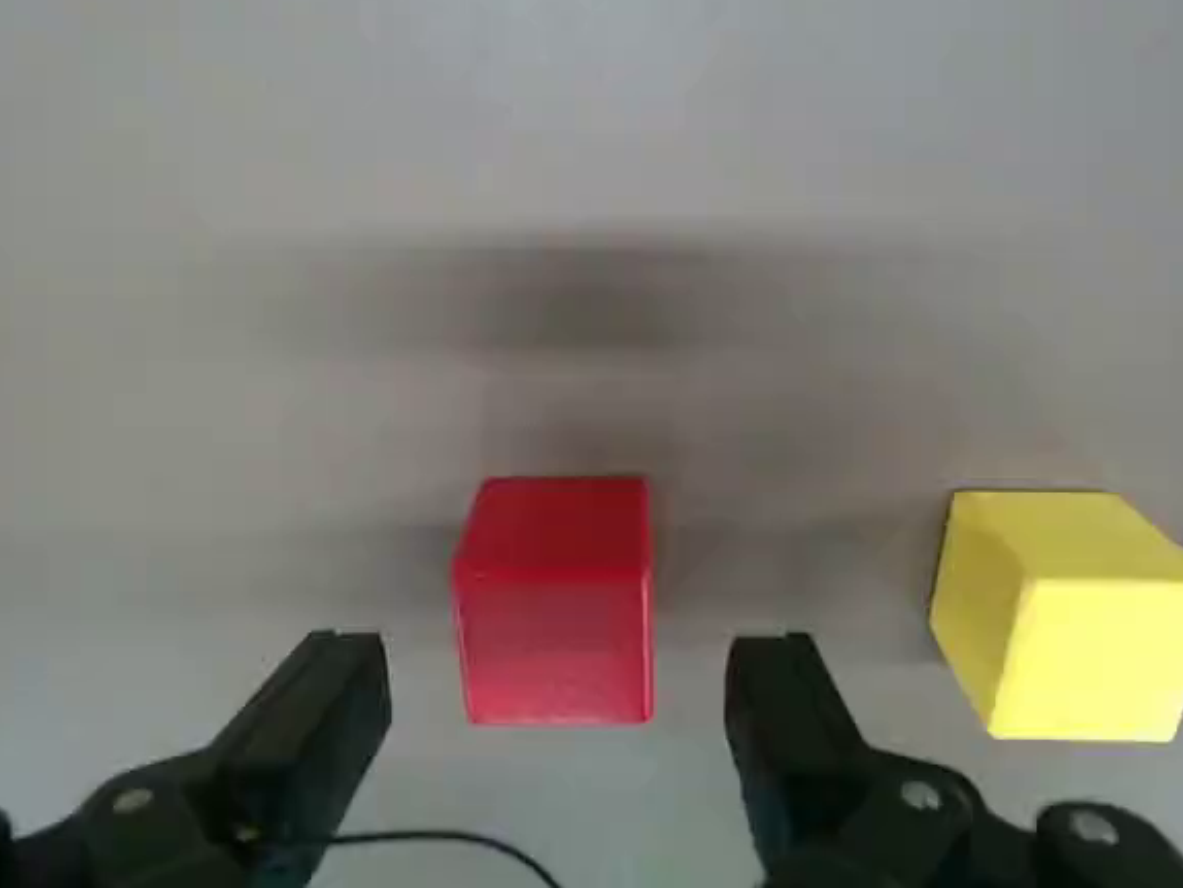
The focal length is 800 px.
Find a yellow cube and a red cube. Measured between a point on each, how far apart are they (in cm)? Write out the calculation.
Yellow cube: pixel (1070, 612), depth ≈ 19.1 cm
Red cube: pixel (555, 594), depth ≈ 18.5 cm
Offset across the image ≈ 12.4 cm
Depth offset = 19.1 - 18.5 = 0.6 cm
Straight-line distance = √(offset across the image² + depth offset²) = √(12.4² + 0.6²) = 12.4 cm
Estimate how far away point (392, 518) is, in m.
0.236
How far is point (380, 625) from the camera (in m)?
0.249
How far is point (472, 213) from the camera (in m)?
0.205
